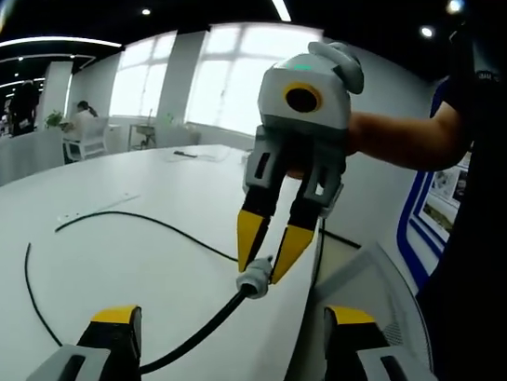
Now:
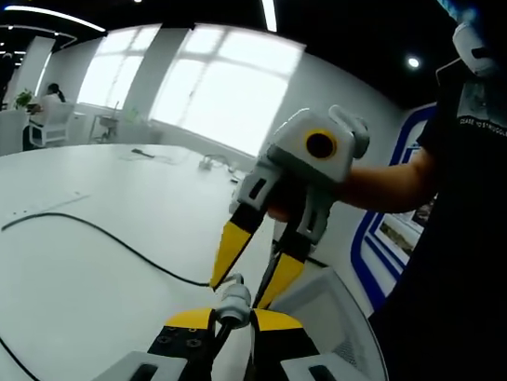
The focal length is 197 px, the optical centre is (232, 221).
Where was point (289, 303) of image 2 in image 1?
[336, 277]
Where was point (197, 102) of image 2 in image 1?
[230, 100]
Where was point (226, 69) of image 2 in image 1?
[251, 64]
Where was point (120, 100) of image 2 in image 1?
[153, 107]
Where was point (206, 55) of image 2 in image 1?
[230, 53]
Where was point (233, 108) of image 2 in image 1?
hidden
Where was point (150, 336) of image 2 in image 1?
[205, 311]
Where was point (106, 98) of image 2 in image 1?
[138, 107]
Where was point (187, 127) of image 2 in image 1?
[224, 125]
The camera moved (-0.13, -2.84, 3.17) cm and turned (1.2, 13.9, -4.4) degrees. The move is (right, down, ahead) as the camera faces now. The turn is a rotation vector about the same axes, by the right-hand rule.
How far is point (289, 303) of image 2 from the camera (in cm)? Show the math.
In image 1: (336, 277)
Lens distortion: too large to triangulate
Depth by eye: about 36.5 cm
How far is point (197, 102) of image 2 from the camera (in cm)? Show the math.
In image 1: (230, 100)
Lens distortion: too large to triangulate
Depth by eye: about 228.7 cm
